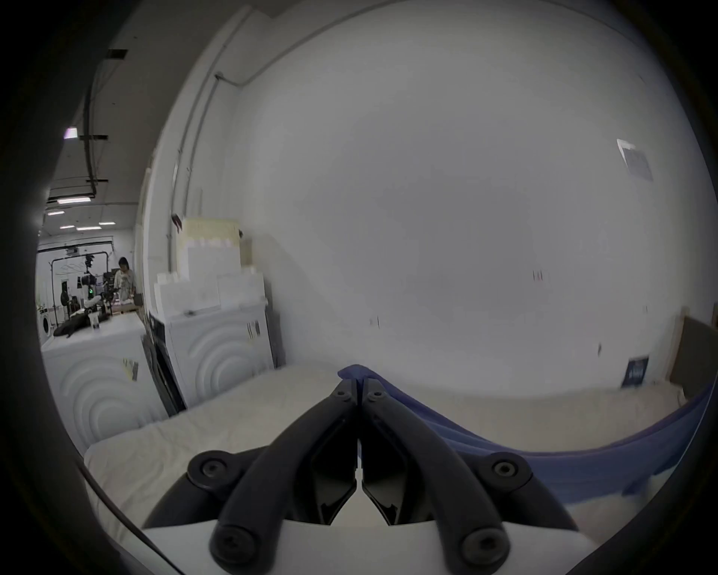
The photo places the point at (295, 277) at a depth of 112 cm.
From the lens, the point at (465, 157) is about 64 cm away.
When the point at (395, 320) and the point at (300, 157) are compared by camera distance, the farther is the point at (300, 157).
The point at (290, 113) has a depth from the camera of 105 cm.
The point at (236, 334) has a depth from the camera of 91 cm.
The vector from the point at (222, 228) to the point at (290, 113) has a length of 88 cm.
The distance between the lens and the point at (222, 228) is 102 cm.
